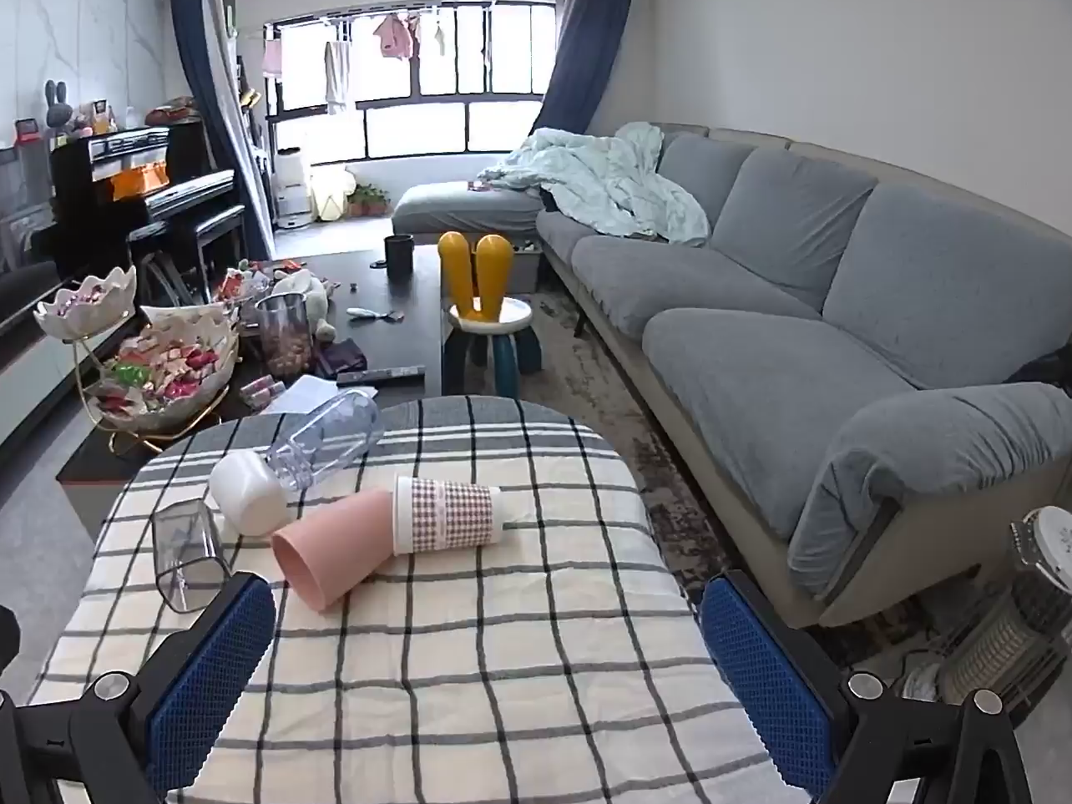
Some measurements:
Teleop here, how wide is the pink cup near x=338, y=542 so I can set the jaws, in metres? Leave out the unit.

0.07

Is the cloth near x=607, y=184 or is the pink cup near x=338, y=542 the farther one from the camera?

cloth

